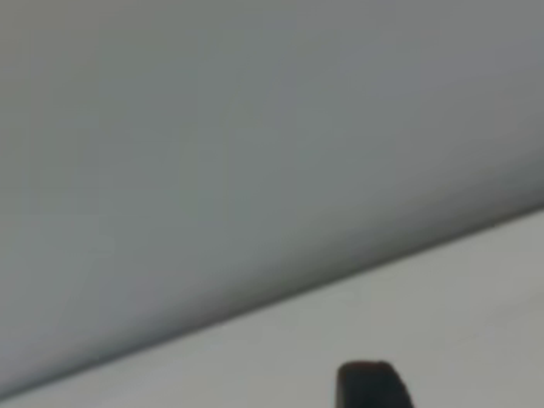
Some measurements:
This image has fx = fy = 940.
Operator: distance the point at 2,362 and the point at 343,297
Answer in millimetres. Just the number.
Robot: 226
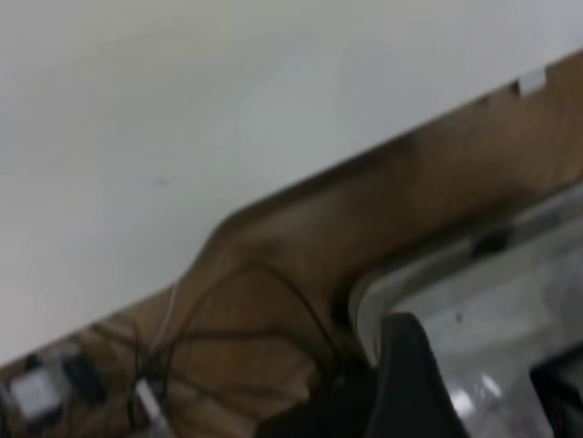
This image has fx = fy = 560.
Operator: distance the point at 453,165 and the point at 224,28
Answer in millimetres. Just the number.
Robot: 990
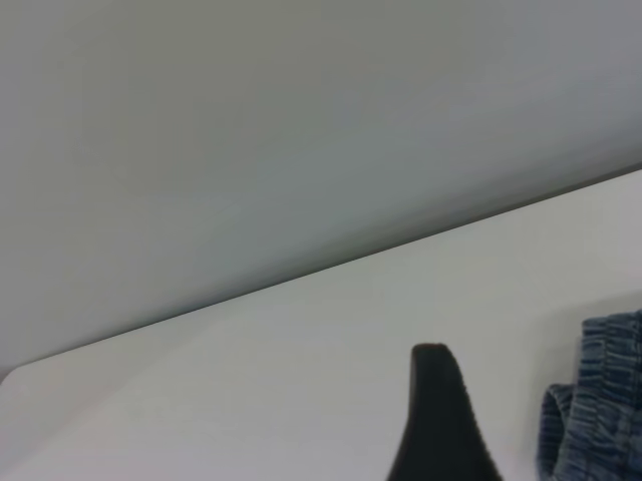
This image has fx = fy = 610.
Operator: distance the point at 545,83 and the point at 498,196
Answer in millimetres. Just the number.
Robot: 135
